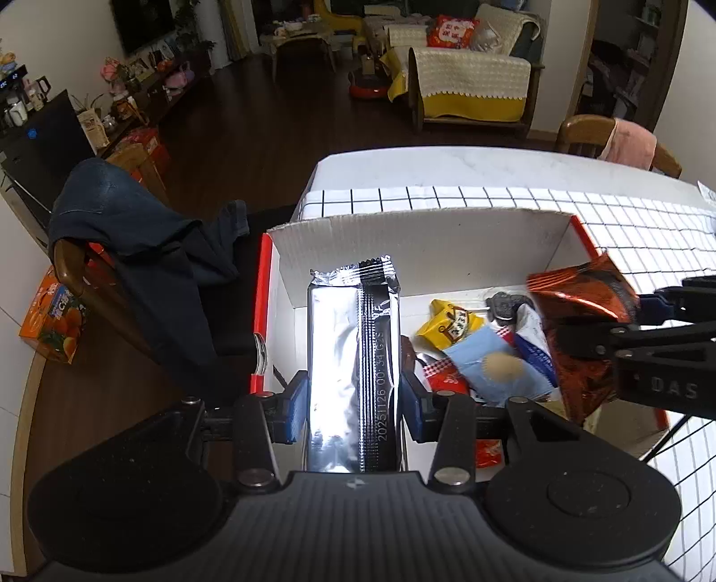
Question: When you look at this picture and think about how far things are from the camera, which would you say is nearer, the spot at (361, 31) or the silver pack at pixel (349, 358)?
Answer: It looks like the silver pack at pixel (349, 358) is nearer.

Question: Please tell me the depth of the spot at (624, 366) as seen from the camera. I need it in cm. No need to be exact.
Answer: Around 10 centimetres.

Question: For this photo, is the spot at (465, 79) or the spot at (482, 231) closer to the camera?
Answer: It looks like the spot at (482, 231) is nearer.

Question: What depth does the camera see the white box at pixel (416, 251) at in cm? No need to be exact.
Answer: Looks like 30 centimetres.

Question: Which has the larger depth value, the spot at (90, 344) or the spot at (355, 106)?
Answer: The farther one is the spot at (355, 106).

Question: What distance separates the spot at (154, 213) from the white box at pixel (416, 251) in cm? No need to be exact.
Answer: Around 59 centimetres.

